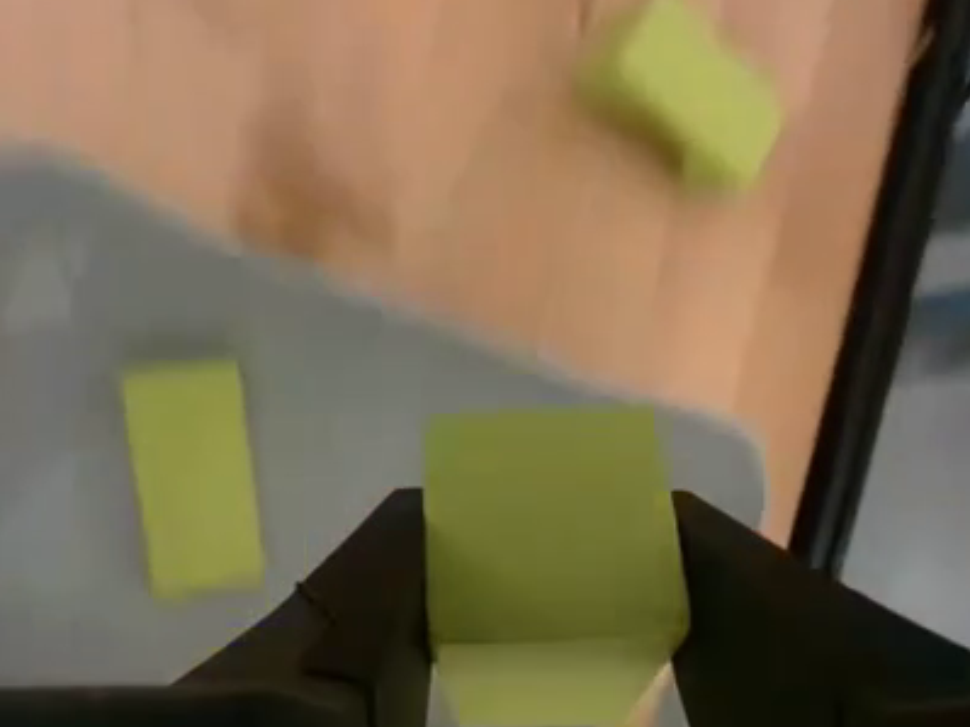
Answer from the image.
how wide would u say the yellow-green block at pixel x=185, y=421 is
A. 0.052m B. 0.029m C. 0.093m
B.

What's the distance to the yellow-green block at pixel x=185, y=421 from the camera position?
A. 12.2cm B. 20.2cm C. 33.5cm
B.

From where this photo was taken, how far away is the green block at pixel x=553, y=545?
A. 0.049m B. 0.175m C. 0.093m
C.

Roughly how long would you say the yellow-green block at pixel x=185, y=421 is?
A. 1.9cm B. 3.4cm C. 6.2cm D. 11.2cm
C.

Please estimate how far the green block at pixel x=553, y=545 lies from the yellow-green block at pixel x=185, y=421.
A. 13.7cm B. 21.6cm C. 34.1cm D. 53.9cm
A.

